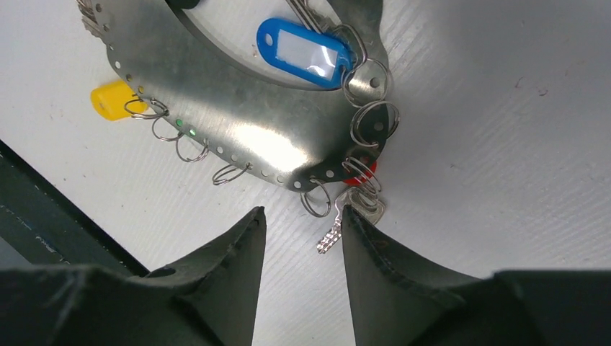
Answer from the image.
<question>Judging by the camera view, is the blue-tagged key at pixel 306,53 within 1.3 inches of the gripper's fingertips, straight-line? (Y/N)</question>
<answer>N</answer>
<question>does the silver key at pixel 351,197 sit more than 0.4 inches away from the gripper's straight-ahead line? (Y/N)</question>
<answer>Y</answer>
